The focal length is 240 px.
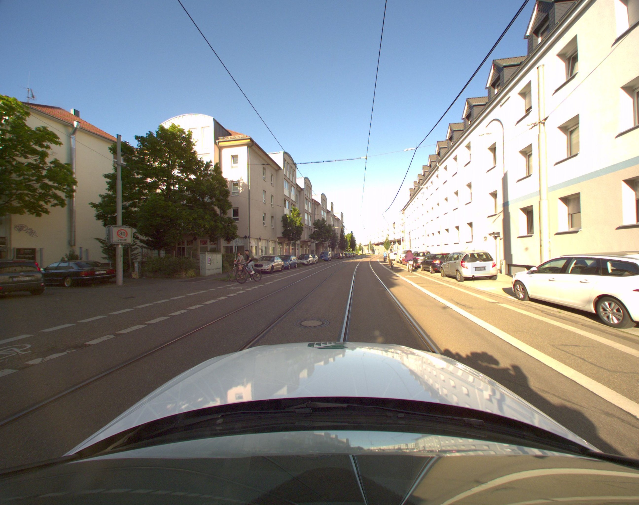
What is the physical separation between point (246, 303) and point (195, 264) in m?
10.4

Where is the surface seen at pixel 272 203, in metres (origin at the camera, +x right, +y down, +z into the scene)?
(-6.69, -6.18, 31.22)

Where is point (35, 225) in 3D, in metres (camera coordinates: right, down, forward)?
(-25.65, -2.24, 21.28)

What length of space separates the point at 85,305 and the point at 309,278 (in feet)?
32.0

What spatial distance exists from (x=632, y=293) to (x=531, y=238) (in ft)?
30.2

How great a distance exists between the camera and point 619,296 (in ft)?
15.3

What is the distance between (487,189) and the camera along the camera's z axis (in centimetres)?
1638

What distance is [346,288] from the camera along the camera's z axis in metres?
10.3

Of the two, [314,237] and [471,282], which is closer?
[471,282]

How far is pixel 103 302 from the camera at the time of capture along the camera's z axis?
8.13 meters

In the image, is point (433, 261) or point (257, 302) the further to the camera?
point (433, 261)

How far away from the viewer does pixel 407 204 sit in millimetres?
46879

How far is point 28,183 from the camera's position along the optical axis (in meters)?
18.2

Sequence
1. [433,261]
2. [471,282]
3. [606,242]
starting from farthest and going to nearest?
1. [433,261]
2. [471,282]
3. [606,242]

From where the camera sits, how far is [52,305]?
25.2ft

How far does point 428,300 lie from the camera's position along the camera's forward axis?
752 centimetres

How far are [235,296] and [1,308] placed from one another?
22.6ft

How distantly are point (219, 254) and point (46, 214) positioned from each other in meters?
18.2

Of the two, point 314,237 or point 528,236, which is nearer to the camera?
point 528,236

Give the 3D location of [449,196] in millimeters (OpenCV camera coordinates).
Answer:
(12100, -5213, 23096)

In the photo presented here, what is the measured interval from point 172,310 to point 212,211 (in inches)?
640

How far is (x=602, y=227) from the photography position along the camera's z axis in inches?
338

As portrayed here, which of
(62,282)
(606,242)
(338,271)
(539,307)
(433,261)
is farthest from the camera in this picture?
(338,271)
